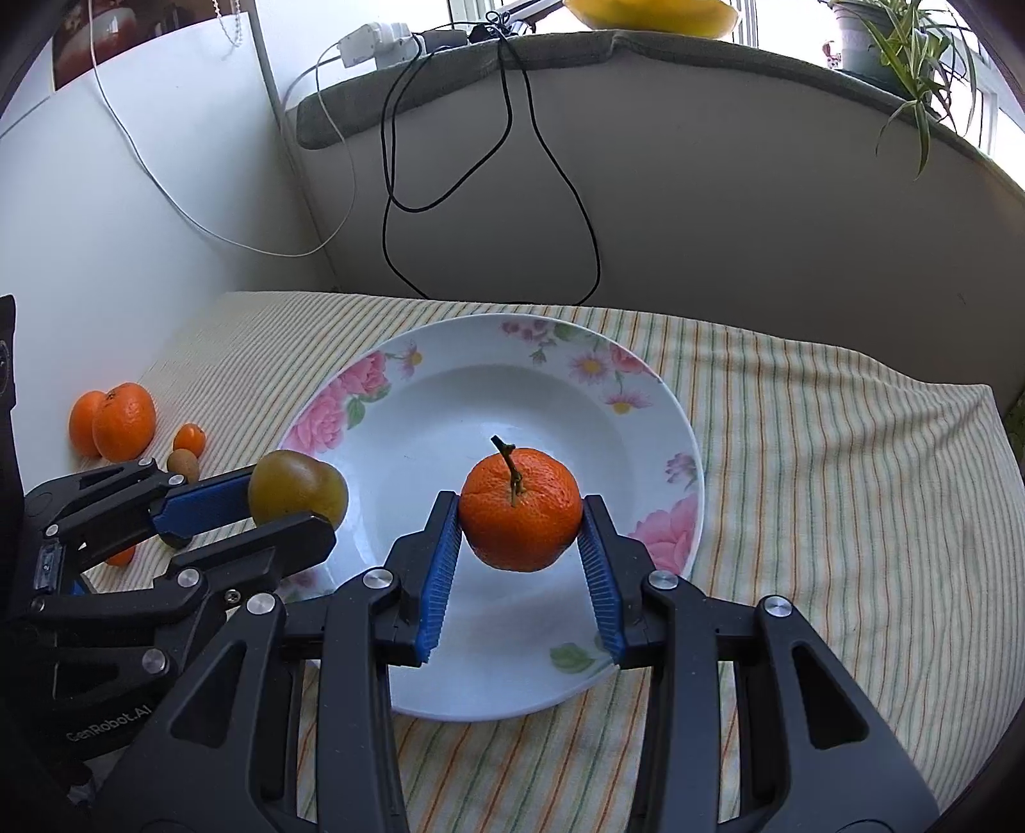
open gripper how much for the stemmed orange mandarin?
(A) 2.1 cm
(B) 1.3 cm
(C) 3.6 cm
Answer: C
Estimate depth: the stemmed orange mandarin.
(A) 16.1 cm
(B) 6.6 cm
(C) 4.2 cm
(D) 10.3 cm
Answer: D
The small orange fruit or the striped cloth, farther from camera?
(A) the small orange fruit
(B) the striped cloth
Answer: A
